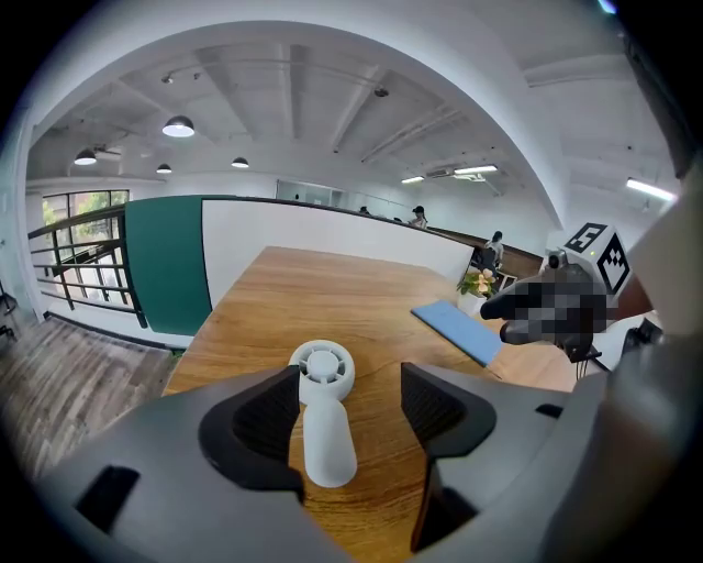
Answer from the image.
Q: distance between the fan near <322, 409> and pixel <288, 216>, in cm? 80.6 cm
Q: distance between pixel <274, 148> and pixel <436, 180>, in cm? 593.8 cm
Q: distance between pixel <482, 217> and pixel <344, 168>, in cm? 488.1 cm
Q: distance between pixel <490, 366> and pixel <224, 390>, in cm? 40.5 cm
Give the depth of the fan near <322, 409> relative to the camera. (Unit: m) Somewhere near 0.124 m.
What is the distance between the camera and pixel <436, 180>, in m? That's 5.306 m.
